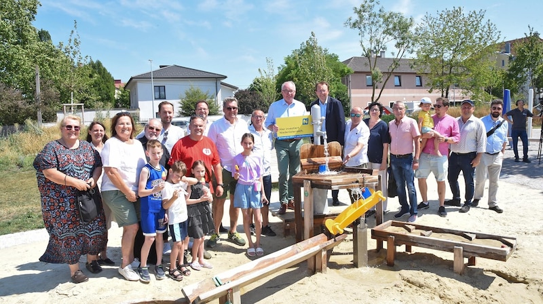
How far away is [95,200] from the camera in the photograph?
385cm

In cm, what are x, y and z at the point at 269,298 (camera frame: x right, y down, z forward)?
(-2, 143, 348)

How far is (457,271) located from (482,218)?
2427 millimetres

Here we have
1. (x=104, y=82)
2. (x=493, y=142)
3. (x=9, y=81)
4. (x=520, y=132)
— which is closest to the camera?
(x=493, y=142)

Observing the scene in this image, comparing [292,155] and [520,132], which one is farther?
[520,132]

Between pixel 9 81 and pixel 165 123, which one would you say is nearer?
pixel 165 123

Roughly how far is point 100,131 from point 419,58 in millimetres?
27182

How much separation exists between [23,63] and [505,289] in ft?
106

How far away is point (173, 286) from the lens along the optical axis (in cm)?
375

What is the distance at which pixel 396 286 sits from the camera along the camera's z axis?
12.0 feet

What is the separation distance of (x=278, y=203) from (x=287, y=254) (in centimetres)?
381

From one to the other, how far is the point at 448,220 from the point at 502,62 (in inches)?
2536

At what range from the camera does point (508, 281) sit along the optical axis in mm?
3846

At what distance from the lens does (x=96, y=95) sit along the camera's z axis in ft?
134

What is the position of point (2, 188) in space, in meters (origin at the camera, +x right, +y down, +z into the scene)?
(-7.31, 1.00, 9.68)

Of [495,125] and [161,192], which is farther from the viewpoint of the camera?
[495,125]

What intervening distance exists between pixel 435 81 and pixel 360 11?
33.6 feet

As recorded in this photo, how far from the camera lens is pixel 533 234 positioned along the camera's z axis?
200 inches

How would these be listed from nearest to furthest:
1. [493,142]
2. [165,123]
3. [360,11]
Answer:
1. [165,123]
2. [493,142]
3. [360,11]

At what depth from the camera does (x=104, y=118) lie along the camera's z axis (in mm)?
20641

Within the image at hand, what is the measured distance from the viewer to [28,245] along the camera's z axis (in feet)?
17.6

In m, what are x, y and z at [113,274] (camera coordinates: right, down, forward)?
(-1.78, 1.38, 4.03)

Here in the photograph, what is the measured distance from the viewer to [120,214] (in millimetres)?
3805
